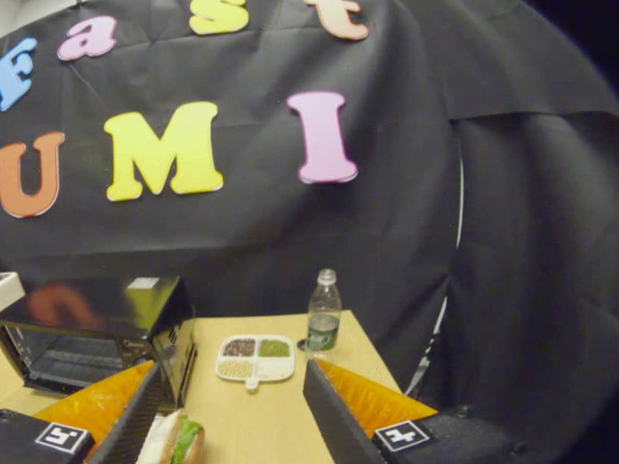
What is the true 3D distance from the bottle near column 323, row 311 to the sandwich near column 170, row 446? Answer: It comes to 36 centimetres.
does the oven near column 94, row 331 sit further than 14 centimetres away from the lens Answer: yes
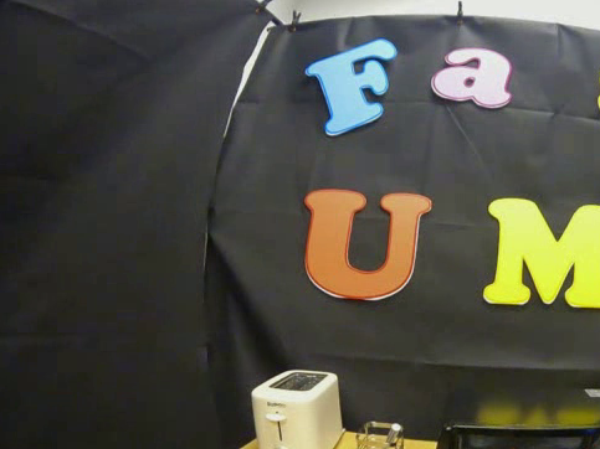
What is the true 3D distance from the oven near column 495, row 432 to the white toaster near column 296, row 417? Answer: It comes to 35 centimetres.
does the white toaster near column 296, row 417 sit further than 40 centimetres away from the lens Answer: yes
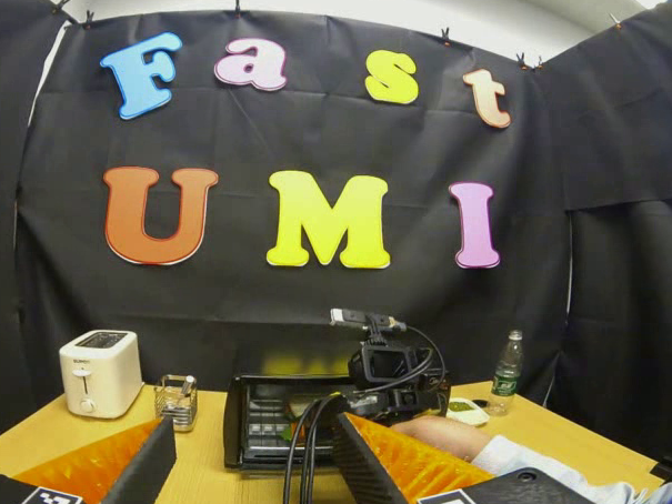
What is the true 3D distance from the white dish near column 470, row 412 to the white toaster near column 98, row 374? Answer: It comes to 74 centimetres.
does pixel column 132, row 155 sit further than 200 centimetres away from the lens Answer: no
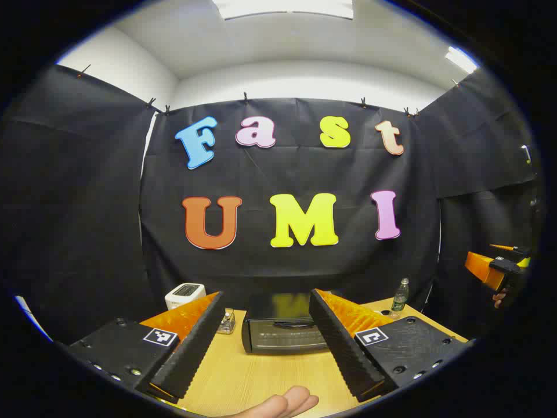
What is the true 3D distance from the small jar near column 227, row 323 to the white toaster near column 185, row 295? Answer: It comes to 20 centimetres.
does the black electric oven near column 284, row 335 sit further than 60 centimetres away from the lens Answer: no
